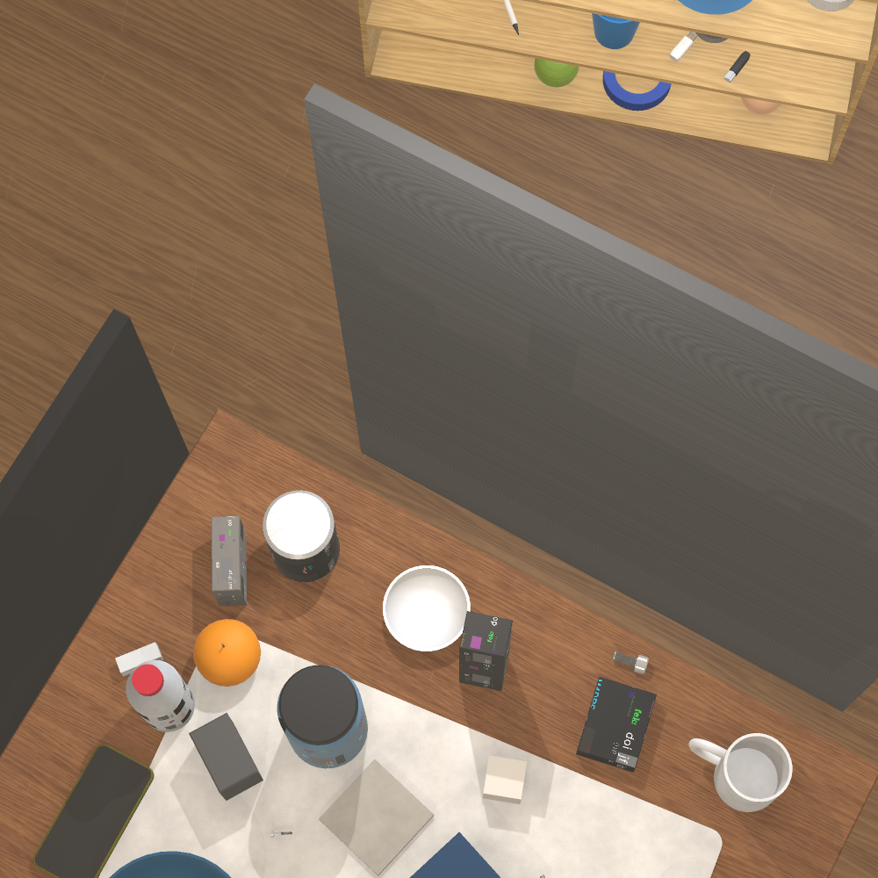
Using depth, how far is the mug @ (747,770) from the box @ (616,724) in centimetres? 15 cm
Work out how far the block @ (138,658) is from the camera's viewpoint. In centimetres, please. 213 cm
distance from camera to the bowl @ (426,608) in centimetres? 216 cm
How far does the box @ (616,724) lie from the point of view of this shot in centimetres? 210 cm
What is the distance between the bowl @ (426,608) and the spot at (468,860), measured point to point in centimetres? 28 cm
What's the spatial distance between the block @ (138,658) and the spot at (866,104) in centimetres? 176 cm
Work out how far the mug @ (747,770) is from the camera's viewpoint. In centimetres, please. 210 cm
